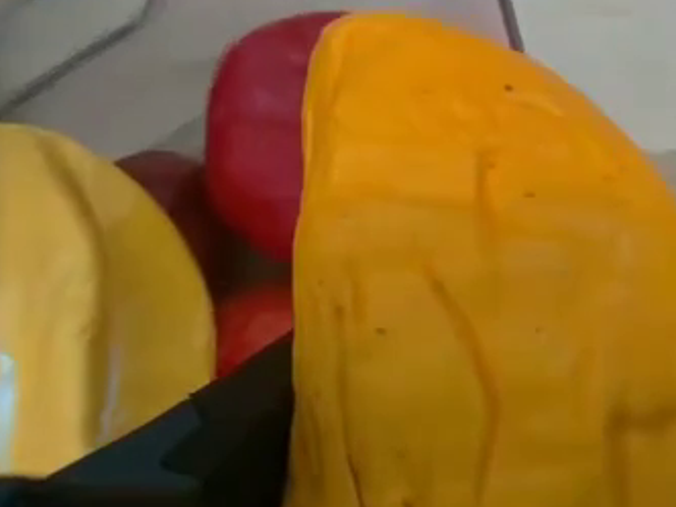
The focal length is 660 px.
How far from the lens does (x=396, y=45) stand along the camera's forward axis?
0.296 feet

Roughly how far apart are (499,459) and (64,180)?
10.3cm

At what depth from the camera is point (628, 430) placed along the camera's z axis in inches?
2.63

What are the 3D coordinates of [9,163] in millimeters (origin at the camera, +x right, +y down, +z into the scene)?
(-61, -17, 134)

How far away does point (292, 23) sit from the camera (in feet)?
0.509

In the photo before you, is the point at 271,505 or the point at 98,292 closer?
the point at 271,505

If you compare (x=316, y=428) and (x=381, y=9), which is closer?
(x=316, y=428)

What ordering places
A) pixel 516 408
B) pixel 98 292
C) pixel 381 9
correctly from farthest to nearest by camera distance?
pixel 381 9 → pixel 98 292 → pixel 516 408

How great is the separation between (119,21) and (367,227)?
6.57 inches

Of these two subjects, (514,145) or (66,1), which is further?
(66,1)

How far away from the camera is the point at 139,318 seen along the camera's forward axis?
13.7 cm

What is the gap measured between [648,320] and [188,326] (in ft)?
0.343

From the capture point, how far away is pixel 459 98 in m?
0.083

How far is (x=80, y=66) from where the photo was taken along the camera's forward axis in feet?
0.707

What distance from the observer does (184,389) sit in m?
0.145

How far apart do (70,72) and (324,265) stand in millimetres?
169

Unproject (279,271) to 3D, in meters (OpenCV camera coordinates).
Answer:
(-0.014, 0.005, 0.176)

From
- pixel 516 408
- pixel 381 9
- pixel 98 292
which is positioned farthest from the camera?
pixel 381 9

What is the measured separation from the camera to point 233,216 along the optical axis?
0.156m

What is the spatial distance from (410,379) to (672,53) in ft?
0.583

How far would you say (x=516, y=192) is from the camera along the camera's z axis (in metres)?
0.076

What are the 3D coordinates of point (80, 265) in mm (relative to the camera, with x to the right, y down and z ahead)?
(-46, 2, 128)
